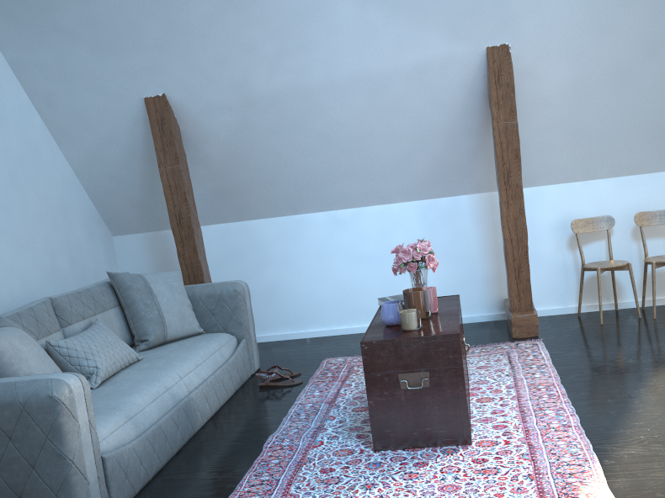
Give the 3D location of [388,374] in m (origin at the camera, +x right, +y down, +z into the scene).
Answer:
(0.24, 0.54, 3.18)

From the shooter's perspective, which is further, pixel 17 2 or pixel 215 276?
pixel 215 276

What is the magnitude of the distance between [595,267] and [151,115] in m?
3.13

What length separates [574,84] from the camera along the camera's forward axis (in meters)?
4.70

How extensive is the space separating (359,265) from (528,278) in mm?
1319

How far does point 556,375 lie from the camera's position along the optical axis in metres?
3.95

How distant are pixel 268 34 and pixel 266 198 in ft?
4.50

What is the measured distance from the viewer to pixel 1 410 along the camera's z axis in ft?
8.67

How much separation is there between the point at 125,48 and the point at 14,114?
844 mm

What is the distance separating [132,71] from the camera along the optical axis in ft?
15.7

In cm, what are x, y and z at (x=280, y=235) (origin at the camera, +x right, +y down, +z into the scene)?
(-39, -10, 570)

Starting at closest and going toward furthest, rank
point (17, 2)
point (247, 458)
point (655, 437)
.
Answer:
1. point (655, 437)
2. point (247, 458)
3. point (17, 2)

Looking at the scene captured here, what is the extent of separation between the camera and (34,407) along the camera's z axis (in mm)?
2620

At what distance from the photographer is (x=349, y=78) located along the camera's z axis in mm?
4752

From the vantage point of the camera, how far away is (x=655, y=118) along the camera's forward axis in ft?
15.9

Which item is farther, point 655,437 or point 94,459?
point 655,437

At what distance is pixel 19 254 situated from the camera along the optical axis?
15.4ft

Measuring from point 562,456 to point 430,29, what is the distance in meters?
2.67

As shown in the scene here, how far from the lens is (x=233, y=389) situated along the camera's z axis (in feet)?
14.5

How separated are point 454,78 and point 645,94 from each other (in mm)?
1232

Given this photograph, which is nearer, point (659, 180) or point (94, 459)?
point (94, 459)

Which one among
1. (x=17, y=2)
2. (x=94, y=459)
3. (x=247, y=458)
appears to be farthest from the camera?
(x=17, y=2)

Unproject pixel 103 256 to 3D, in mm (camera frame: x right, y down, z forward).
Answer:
(-1742, 61, 5737)
